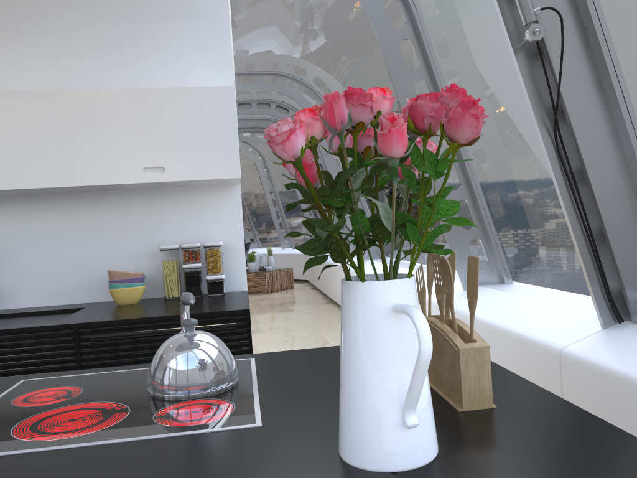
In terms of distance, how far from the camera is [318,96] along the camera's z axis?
23.7ft

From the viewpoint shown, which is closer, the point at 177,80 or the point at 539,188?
the point at 539,188

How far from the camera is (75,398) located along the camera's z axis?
132cm

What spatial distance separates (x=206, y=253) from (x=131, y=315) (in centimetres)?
70

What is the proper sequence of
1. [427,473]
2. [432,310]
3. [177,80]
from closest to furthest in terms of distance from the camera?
[427,473]
[177,80]
[432,310]

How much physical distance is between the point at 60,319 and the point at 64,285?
54 centimetres

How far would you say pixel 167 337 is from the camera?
2571 millimetres

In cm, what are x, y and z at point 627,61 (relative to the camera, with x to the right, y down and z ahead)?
(121, -69, 215)

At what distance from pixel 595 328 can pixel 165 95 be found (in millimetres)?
2440

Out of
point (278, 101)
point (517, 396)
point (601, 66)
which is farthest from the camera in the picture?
point (278, 101)

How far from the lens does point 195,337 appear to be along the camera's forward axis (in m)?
1.33

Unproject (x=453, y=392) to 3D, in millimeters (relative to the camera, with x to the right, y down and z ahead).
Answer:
(272, 310, 1116)

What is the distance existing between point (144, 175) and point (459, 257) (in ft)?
7.20

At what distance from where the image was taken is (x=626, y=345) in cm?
218

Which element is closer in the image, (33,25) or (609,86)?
(609,86)

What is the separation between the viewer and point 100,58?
10.8 feet

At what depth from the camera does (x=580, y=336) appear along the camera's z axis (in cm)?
243

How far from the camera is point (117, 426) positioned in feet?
3.61

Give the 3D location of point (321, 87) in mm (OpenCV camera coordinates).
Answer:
(43, -1907, 6946)

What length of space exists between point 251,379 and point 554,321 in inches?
73.9

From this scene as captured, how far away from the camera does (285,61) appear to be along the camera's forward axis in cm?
666

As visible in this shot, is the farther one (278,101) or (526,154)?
(278,101)

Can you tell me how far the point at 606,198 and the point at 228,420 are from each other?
190 cm
